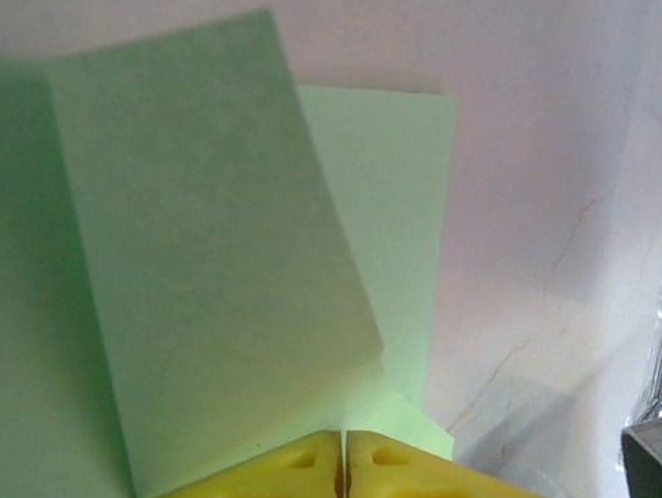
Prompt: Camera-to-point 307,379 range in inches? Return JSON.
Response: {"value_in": 3.4}

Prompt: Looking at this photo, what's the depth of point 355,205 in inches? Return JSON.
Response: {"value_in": 3.4}

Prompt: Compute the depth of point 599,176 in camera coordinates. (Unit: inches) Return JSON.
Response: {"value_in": 6.7}

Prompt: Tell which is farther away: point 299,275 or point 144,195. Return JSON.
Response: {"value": "point 299,275"}

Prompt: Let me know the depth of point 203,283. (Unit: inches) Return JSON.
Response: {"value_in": 2.7}

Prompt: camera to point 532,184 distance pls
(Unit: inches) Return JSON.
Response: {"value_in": 5.3}

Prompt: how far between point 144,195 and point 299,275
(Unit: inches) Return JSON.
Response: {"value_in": 1.1}

